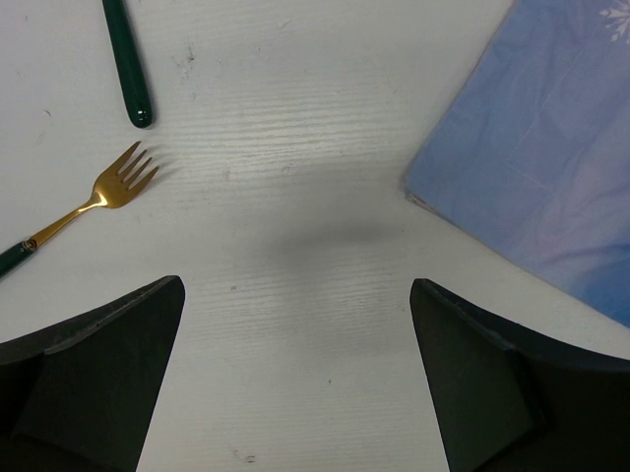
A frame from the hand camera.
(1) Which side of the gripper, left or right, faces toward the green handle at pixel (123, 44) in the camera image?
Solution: left
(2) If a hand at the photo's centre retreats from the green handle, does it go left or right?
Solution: right
